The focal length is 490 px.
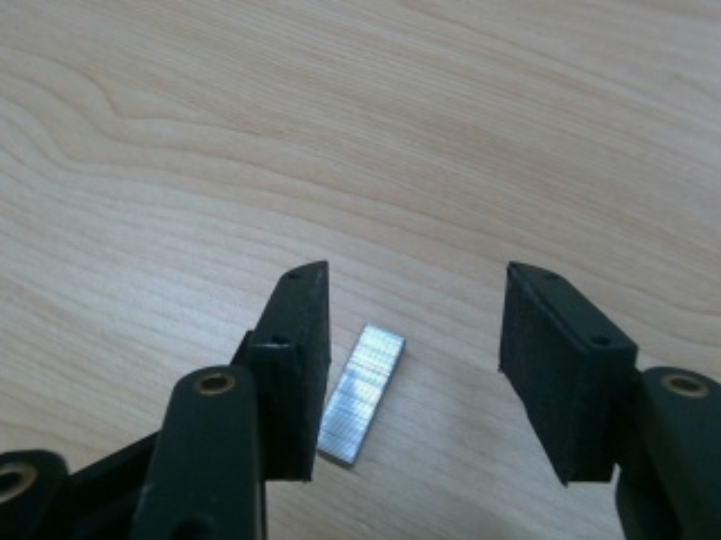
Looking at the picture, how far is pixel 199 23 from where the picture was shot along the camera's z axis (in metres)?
0.213

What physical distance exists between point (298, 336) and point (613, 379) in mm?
45

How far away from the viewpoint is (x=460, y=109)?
0.182 m

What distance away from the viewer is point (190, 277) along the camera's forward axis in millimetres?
157

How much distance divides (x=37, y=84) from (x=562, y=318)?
0.222 m

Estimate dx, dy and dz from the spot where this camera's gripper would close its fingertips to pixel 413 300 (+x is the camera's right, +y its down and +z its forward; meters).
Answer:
(0.004, 0.003, 0.036)

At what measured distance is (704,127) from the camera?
6.77 inches

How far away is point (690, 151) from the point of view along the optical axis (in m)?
0.168

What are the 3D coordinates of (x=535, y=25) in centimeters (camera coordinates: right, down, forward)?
(7.3, -10.2, 20.1)

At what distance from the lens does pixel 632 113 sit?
177 mm

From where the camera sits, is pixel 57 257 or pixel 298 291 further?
pixel 57 257

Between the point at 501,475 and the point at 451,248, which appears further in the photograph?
the point at 451,248

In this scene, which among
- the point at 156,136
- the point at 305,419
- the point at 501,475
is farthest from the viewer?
the point at 156,136

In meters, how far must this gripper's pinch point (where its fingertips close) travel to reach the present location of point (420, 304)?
0.036

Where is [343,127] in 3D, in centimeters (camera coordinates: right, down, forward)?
(-0.6, -5.3, 18.1)

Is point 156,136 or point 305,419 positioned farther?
point 156,136

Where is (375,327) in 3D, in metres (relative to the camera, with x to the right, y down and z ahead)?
(0.004, 0.016, 0.137)

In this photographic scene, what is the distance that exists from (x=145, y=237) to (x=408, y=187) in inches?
3.53

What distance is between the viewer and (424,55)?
19.6cm

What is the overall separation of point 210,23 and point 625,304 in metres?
0.198

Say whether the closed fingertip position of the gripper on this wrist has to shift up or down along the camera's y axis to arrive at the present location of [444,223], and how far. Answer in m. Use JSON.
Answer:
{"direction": "up", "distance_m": 0.022}

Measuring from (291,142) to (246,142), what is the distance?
17 mm

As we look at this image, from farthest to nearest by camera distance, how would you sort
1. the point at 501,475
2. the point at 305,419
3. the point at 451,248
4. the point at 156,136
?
the point at 156,136 → the point at 451,248 → the point at 501,475 → the point at 305,419

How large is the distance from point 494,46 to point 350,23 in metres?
0.061

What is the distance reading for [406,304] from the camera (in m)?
0.148

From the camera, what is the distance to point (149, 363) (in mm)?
144

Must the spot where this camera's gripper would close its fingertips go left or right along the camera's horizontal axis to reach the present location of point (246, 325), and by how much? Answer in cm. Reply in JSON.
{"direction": "left", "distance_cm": 4.6}
